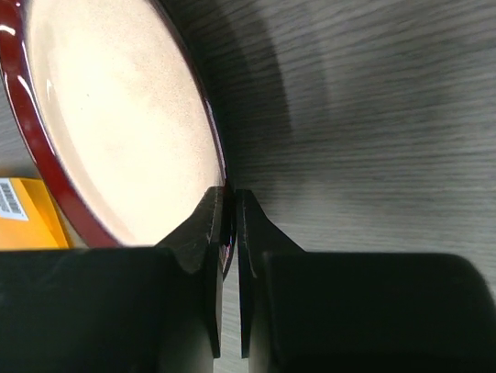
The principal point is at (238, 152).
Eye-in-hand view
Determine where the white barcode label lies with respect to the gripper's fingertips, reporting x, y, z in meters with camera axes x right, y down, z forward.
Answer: [-0.217, 0.021, 0.181]
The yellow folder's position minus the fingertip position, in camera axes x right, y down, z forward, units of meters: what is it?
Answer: [-0.228, 0.043, 0.200]
